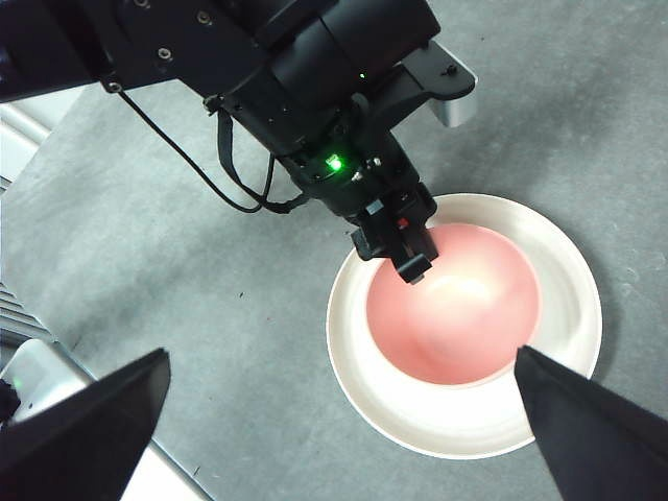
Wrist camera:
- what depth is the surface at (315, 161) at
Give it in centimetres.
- I'd say 25.2 cm.
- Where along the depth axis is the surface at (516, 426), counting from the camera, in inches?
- 12.6 in from the camera.
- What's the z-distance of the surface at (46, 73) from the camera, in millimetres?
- 199 mm from the camera.
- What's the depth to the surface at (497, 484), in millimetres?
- Roughly 321 mm from the viewpoint.
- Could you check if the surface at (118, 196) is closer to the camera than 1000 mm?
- yep
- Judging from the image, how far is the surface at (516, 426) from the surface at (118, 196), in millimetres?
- I'd say 522 mm.
